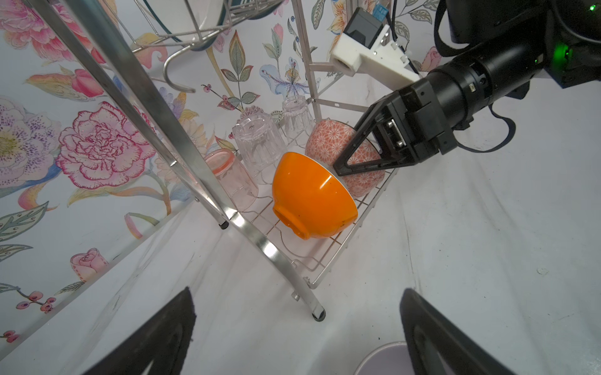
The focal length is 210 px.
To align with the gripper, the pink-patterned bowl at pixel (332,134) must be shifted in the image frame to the left.
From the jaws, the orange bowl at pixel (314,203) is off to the right as seen in the photo.
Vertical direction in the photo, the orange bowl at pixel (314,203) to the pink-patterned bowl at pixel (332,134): up.
